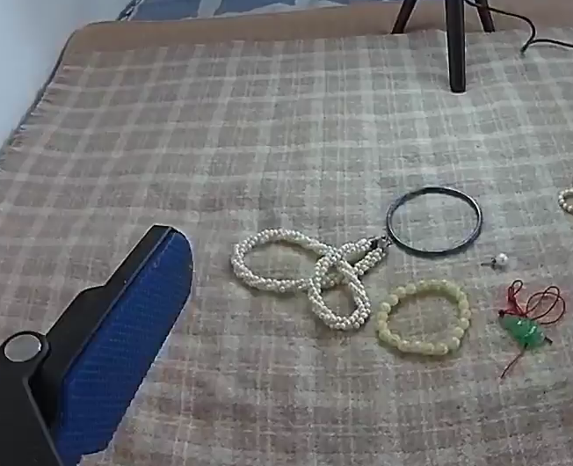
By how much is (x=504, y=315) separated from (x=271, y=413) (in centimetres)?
15.7

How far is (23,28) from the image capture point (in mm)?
559

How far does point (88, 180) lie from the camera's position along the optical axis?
0.479 meters

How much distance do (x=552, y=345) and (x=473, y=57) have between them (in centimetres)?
35.3

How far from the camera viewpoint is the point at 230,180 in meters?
0.457

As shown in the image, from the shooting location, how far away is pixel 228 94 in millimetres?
549

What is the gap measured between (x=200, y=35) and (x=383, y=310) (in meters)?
0.451

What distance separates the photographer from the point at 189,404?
32.7cm

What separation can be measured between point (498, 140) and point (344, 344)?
0.234 metres

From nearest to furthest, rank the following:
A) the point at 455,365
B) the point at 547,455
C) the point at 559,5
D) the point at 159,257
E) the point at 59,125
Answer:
1. the point at 159,257
2. the point at 547,455
3. the point at 455,365
4. the point at 59,125
5. the point at 559,5

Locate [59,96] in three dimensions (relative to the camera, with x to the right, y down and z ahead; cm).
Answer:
(-27.3, -14.0, 58.8)

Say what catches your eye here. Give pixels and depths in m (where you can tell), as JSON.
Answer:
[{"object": "yellow bead bracelet", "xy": [423, 316]}, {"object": "white pearl strand", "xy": [302, 274]}, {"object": "black bangle", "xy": [434, 222]}, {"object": "checked blanket", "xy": [276, 142], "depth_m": 0.487}, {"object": "tiny stud", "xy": [502, 261], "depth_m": 0.354}]

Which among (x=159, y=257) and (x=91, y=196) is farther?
(x=91, y=196)

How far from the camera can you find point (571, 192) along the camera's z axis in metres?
0.384

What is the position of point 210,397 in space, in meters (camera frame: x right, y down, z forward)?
(-0.050, 0.104, 0.327)

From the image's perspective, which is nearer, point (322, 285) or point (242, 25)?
point (322, 285)

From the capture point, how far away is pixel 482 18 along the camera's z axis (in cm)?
56.3

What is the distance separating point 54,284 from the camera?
0.397 m
